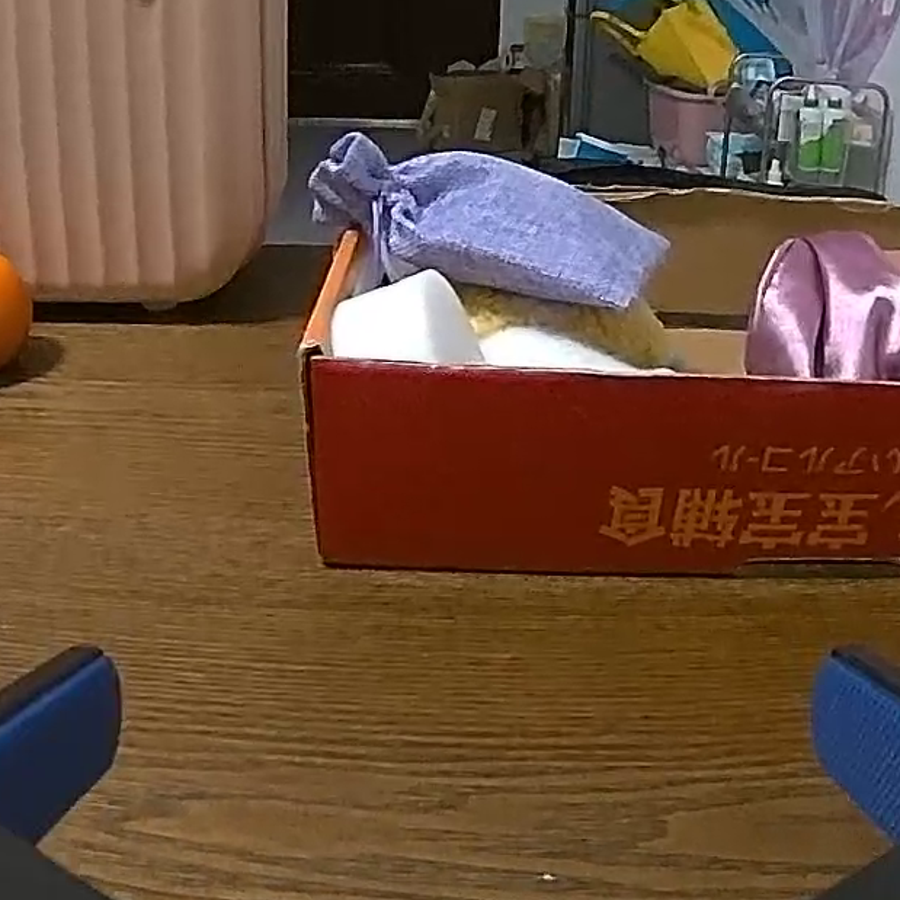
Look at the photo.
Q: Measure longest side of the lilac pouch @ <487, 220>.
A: 5.2 inches.
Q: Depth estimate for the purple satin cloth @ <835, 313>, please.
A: Looks like 12.8 inches.
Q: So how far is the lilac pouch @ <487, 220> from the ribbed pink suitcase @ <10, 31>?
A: Roughly 10.0 inches in a straight line.
